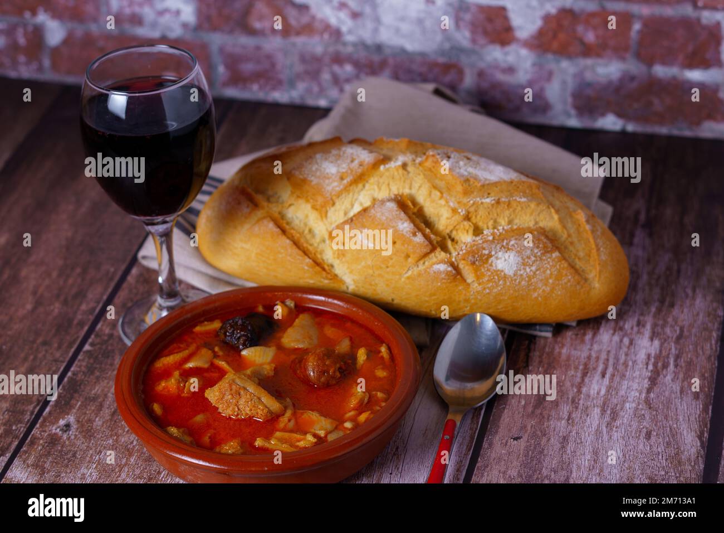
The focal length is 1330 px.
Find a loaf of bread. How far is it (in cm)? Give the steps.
Location: (414, 233)
Edges: (205, 204), (625, 262)
Size in pixels = sqrt((625 - 205)^2 + (262 - 204)^2) = 424 px
True size: about 24.6 cm
Distance = focal length * true size / size in pixels = 1330 * 24.6 / 424 = 77.2 cm
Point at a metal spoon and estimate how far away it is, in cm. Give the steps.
Location: (465, 376)
Edges: (434, 482), (484, 314)
Size in pixels = sqrt((484 - 434)^2 + (482 - 314)^2) = 175 px
True size: about 9.6 cm
Distance = focal length * true size / size in pixels = 1330 * 9.6 / 175 = 73.0 cm
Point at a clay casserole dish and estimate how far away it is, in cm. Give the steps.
Location: (263, 465)
Edges: (117, 404), (417, 386)
Size in pixels = sqrt((417 - 117)^2 + (404 - 386)^2) = 301 px
True size: about 15.1 cm
Distance = focal length * true size / size in pixels = 1330 * 15.1 / 301 = 66.7 cm
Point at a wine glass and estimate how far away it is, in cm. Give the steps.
Location: (150, 151)
Edges: (143, 46), (159, 316)
Size in pixels = sqrt((159 - 143)^2 + (316 - 46)^2) = 270 px
True size: about 14.8 cm
Distance = focal length * true size / size in pixels = 1330 * 14.8 / 270 = 72.9 cm
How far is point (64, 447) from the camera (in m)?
0.704
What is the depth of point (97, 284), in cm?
82.7
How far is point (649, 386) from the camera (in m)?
0.744
